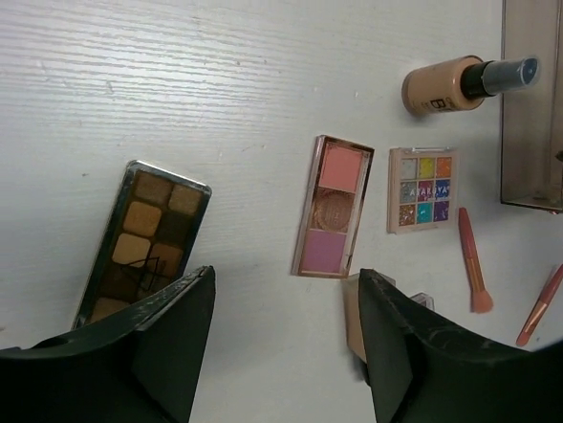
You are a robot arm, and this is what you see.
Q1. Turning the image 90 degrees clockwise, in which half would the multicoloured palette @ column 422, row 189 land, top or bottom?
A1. bottom

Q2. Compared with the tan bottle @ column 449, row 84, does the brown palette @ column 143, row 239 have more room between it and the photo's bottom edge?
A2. no

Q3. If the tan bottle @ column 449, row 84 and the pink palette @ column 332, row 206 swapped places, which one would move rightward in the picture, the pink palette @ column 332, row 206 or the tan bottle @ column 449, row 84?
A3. the pink palette

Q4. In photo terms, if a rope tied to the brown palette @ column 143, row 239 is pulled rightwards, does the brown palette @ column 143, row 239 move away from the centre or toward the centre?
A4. toward the centre

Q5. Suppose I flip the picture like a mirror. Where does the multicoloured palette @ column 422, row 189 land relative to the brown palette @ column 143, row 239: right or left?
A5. left

